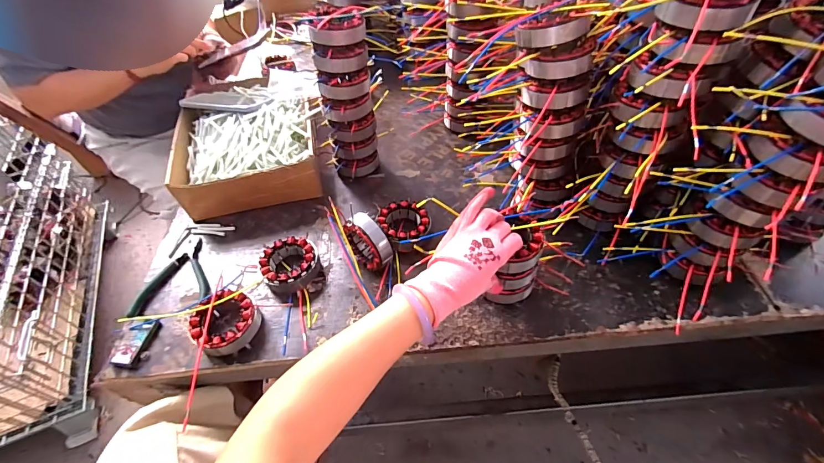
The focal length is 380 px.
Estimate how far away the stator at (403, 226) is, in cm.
63.1
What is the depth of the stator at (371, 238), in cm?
58.5
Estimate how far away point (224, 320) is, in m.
0.511
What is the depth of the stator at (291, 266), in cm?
59.4
